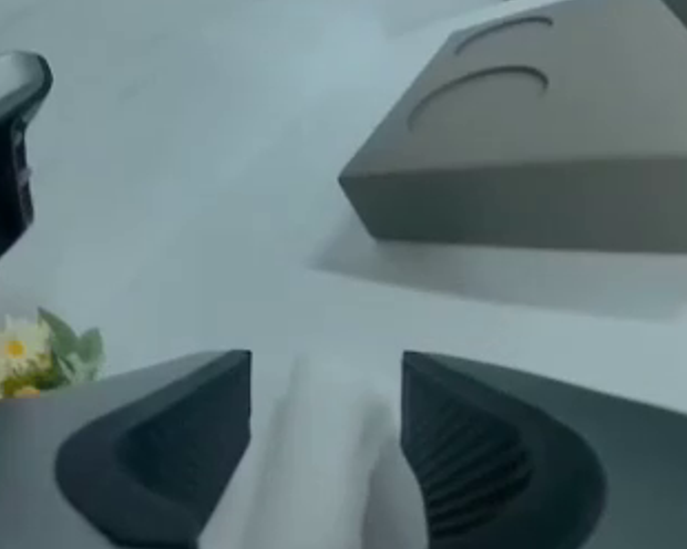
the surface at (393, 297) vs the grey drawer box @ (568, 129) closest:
The grey drawer box @ (568, 129).
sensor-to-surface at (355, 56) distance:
53 centimetres.
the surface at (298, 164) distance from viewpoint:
34 centimetres.
